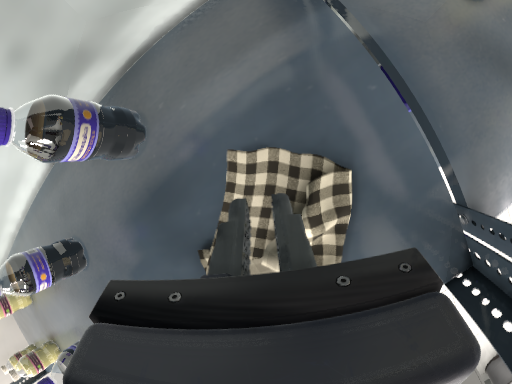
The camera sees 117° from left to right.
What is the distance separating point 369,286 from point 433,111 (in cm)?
24.5

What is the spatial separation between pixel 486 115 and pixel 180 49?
0.352 m

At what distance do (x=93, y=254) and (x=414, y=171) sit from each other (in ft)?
1.318

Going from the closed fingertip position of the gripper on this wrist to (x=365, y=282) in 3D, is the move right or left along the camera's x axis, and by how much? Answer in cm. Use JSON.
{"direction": "right", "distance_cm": 2.8}

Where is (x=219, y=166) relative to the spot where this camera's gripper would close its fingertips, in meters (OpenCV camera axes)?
(-0.037, -0.035, 0.068)

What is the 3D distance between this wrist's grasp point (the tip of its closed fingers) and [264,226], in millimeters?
65

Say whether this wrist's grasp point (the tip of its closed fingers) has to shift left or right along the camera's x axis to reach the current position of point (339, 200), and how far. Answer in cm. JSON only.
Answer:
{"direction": "right", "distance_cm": 6.4}

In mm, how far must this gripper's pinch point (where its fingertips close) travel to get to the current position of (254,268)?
89

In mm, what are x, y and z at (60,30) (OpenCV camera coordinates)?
(-191, -158, 156)

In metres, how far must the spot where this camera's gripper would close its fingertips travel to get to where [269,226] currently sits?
0.064

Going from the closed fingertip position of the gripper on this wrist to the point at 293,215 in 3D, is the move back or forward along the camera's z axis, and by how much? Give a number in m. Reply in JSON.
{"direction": "back", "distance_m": 0.034}

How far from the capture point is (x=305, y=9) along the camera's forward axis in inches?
7.51

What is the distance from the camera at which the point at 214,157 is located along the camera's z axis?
23.2 centimetres

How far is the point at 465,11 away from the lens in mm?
175

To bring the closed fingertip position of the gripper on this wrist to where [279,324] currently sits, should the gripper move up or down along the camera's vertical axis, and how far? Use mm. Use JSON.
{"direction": "down", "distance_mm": 23}

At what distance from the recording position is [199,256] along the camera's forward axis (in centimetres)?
24.8

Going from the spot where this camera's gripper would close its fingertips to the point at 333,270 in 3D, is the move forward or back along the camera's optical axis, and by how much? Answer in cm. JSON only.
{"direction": "back", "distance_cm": 9.2}

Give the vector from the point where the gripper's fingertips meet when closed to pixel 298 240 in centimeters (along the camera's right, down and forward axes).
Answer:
(1.6, 1.0, -5.4)

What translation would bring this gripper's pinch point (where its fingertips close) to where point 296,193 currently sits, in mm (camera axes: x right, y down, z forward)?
(32, -10, 50)

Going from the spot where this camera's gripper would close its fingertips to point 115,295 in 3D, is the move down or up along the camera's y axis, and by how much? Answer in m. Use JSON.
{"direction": "down", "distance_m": 0.024}
